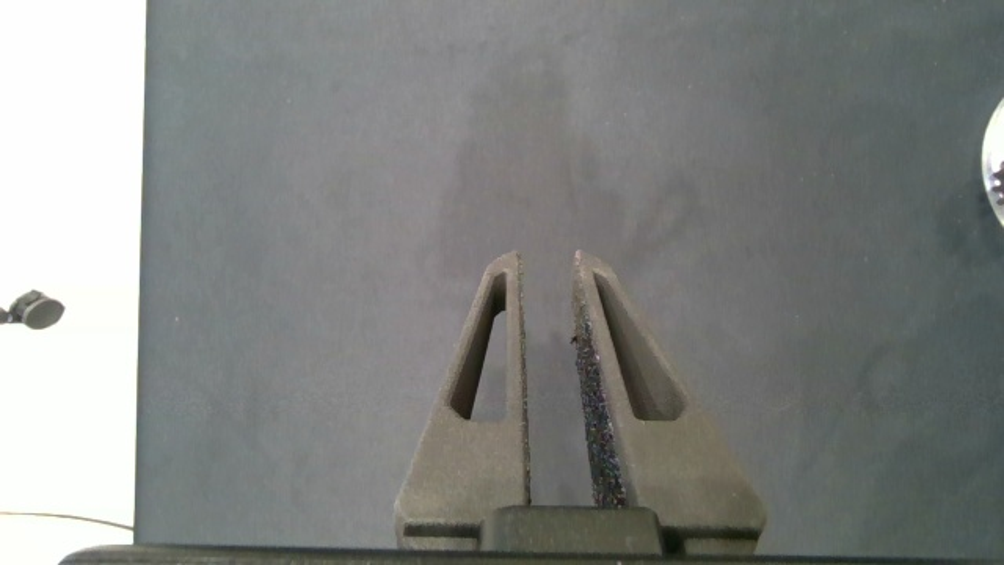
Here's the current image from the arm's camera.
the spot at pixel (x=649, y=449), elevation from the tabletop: 229 mm.
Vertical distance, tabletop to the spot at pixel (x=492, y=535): 240 mm.
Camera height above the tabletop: 305 mm.
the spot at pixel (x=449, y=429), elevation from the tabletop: 229 mm.
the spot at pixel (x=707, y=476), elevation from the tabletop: 231 mm.
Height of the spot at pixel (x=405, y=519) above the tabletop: 238 mm.
